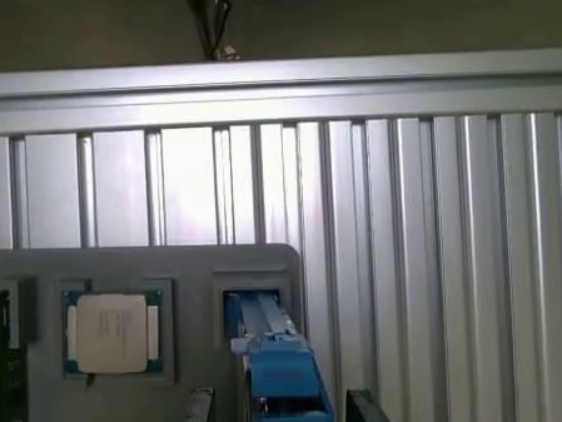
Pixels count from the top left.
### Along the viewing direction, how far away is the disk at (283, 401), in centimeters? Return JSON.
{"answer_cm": 12.4}

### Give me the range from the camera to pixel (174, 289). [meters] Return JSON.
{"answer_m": 0.266}

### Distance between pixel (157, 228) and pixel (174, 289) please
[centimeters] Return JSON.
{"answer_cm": 3.7}

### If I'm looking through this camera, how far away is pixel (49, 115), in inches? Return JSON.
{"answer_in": 10.7}

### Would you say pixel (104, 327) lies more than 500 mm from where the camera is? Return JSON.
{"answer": false}

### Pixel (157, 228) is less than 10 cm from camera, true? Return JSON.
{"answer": false}

